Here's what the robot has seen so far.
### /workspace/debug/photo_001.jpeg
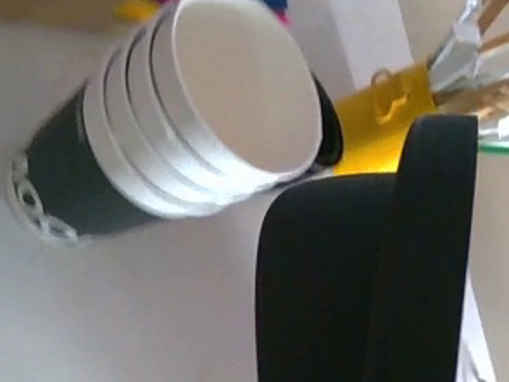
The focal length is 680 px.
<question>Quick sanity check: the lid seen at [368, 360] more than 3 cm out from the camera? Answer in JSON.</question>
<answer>{"result": true}</answer>
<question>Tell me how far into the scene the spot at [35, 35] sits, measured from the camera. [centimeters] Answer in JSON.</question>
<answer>{"result_cm": 42.8}</answer>
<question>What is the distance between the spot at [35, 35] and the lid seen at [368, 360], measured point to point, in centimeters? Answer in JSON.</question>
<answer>{"result_cm": 40.2}</answer>
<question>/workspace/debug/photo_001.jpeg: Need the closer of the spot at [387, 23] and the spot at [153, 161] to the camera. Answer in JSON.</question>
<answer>{"result": "spot at [153, 161]"}</answer>
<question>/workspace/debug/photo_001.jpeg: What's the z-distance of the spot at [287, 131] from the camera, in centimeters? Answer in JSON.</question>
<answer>{"result_cm": 30.7}</answer>
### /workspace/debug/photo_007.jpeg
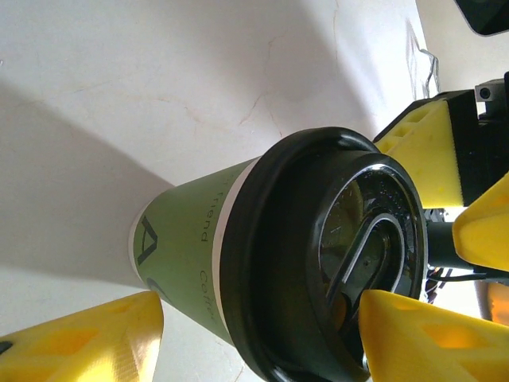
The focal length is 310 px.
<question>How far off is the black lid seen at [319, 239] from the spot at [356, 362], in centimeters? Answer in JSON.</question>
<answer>{"result_cm": 3.7}</answer>
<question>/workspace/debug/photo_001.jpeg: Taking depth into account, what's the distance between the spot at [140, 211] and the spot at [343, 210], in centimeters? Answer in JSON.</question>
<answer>{"result_cm": 24.7}</answer>
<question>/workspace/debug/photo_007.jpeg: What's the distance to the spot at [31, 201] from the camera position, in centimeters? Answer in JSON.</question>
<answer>{"result_cm": 14.1}</answer>
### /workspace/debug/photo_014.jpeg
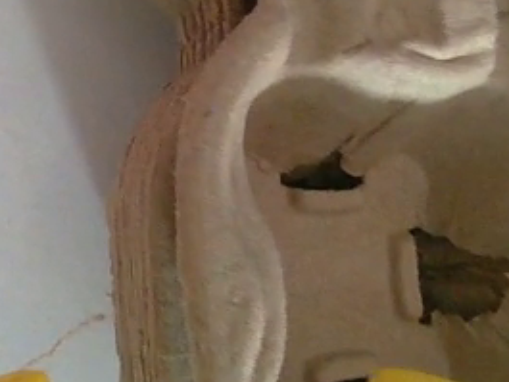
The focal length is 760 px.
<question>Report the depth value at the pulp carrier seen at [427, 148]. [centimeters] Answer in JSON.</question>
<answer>{"result_cm": 16.8}</answer>
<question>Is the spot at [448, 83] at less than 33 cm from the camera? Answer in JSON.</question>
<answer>{"result": true}</answer>
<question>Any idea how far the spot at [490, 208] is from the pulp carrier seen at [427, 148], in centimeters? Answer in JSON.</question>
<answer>{"result_cm": 1.9}</answer>
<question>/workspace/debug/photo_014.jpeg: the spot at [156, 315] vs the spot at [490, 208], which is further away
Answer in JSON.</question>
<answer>{"result": "spot at [490, 208]"}</answer>
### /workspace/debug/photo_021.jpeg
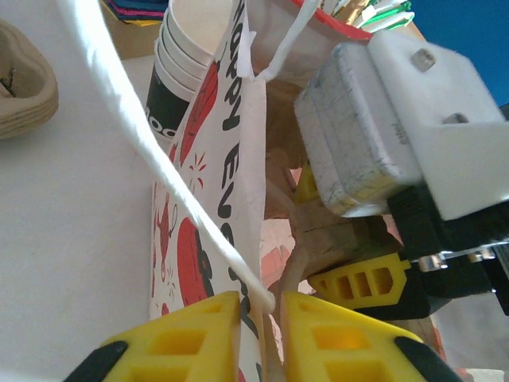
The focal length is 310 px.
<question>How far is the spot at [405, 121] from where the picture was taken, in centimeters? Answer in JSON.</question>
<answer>{"result_cm": 7.0}</answer>
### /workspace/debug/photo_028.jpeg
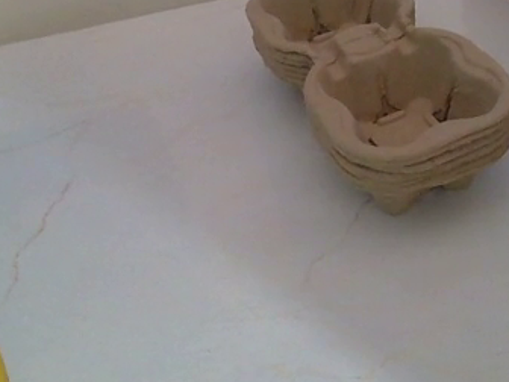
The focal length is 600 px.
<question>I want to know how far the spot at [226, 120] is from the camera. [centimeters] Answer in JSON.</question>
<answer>{"result_cm": 44.2}</answer>
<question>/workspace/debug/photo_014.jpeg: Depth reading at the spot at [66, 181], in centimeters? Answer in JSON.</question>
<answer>{"result_cm": 19.2}</answer>
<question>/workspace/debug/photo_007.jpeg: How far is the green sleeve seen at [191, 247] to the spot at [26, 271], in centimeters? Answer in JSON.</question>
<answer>{"result_cm": 8.8}</answer>
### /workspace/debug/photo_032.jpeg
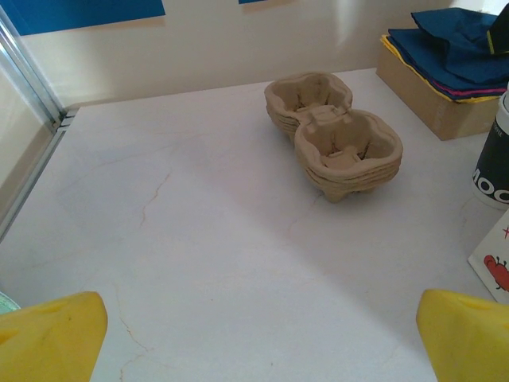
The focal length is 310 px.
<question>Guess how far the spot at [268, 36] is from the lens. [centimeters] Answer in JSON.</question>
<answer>{"result_cm": 55.6}</answer>
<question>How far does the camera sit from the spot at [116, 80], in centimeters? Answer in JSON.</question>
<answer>{"result_cm": 59.3}</answer>
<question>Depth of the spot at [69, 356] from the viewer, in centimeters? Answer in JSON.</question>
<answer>{"result_cm": 7.8}</answer>
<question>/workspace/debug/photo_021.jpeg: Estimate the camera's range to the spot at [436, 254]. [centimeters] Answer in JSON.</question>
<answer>{"result_cm": 7.0}</answer>
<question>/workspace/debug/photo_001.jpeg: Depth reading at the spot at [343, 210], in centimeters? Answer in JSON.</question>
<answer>{"result_cm": 8.6}</answer>
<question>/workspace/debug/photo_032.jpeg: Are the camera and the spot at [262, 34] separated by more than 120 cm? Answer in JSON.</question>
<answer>{"result": false}</answer>
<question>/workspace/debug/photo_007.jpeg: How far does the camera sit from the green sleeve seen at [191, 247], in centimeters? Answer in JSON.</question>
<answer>{"result_cm": 10.5}</answer>
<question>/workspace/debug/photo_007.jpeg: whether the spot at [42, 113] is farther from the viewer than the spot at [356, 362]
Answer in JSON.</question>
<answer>{"result": true}</answer>
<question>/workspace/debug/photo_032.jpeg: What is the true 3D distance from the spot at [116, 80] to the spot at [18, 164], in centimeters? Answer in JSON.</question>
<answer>{"result_cm": 22.6}</answer>
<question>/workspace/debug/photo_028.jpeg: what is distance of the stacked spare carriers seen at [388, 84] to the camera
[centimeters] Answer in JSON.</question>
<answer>{"result_cm": 36.1}</answer>
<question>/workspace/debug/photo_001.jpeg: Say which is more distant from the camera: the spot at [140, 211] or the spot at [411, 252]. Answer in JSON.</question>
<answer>{"result": "spot at [140, 211]"}</answer>
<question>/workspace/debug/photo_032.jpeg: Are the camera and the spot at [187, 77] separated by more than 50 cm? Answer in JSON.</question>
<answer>{"result": true}</answer>
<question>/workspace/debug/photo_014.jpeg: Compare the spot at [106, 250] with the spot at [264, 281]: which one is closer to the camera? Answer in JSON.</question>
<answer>{"result": "spot at [264, 281]"}</answer>
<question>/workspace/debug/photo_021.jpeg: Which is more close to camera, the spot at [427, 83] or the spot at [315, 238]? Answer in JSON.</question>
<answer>{"result": "spot at [427, 83]"}</answer>
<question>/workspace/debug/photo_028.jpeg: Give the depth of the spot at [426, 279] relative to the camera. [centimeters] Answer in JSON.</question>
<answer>{"result_cm": 31.7}</answer>
